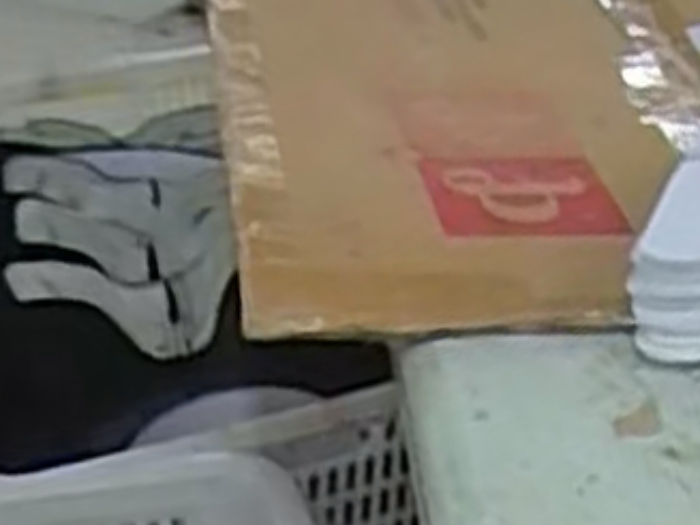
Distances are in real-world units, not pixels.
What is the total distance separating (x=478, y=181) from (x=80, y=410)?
1.263ft

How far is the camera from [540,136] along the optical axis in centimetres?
92.2

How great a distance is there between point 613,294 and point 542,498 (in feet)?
0.455

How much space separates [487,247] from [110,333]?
0.417 m

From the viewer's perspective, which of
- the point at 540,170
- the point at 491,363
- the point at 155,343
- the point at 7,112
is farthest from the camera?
the point at 7,112

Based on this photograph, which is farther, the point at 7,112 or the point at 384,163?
the point at 7,112

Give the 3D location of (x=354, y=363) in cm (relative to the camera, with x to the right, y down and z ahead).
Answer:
(0.4, 7.2, 108.5)

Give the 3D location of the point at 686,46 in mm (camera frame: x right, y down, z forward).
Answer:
(233, -150, 1021)

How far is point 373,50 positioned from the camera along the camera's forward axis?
102.5cm

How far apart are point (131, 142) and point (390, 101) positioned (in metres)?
0.440

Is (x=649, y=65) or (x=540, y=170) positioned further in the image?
(x=649, y=65)

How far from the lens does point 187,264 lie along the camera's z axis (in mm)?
1106

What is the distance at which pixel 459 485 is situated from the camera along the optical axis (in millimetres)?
607

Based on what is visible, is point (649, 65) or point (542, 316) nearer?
point (542, 316)

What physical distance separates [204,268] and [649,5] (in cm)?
38.8

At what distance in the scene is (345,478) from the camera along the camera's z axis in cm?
101.1

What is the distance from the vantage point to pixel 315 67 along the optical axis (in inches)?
41.59

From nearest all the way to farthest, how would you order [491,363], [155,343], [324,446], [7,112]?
1. [491,363]
2. [324,446]
3. [155,343]
4. [7,112]

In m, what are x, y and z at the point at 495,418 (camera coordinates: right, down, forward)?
(0.063, 0.067, 0.646)

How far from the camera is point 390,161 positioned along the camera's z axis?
86.5cm

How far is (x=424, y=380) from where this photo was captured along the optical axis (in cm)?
67.8

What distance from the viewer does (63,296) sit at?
1074 mm

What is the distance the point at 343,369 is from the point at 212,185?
30.4 centimetres
